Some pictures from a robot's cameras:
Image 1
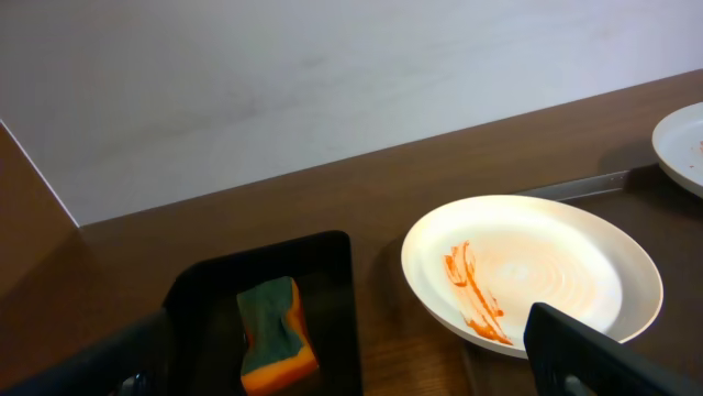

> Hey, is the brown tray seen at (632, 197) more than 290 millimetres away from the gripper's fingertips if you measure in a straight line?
Yes
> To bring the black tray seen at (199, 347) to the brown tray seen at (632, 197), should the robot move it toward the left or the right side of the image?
right
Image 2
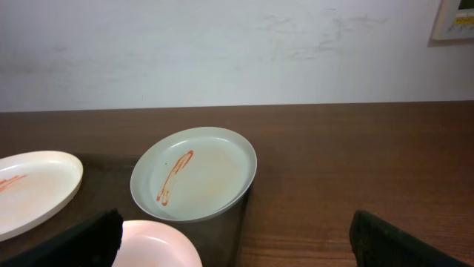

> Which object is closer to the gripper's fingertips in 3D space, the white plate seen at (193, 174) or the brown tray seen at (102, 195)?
white plate
